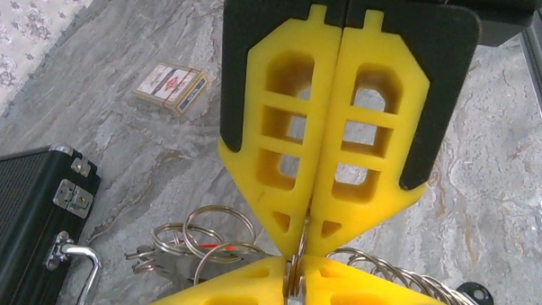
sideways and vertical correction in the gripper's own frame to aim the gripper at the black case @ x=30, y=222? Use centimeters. 23.0 to the left / 12.4 down
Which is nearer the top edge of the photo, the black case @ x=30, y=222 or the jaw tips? the black case @ x=30, y=222
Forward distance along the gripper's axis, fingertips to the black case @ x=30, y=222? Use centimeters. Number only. 17.6
